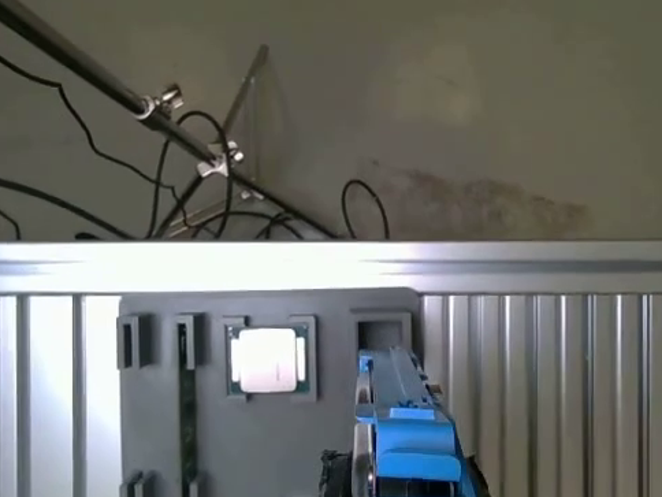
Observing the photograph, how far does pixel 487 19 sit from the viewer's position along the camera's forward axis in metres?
1.249

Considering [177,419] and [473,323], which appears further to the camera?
[473,323]

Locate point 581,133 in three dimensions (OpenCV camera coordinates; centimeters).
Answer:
(58.0, -26.6, 122.2)

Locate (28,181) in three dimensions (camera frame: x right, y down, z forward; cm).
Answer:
(-69.1, -15.3, 126.0)

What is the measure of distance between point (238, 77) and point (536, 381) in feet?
3.489

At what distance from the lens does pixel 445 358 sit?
1.233 feet

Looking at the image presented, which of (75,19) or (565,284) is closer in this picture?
(565,284)

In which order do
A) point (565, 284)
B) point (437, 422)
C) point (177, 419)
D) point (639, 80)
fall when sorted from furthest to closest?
point (639, 80), point (565, 284), point (177, 419), point (437, 422)

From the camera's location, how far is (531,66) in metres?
1.238

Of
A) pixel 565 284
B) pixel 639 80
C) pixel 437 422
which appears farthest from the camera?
pixel 639 80

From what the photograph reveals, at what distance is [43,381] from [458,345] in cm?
29.5

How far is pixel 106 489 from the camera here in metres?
0.379

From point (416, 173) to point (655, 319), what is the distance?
885mm

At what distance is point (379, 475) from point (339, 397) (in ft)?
0.887

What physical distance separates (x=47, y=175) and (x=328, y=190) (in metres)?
0.645

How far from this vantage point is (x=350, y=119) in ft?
4.054

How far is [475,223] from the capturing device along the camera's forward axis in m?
1.216

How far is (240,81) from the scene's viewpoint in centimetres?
124.9

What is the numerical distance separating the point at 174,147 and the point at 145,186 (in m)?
0.111

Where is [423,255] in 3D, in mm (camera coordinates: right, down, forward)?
(65, 5, 377)

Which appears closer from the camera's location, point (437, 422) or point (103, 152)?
point (437, 422)

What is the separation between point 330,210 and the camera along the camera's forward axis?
122.3cm

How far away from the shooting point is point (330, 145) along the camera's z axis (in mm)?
1232
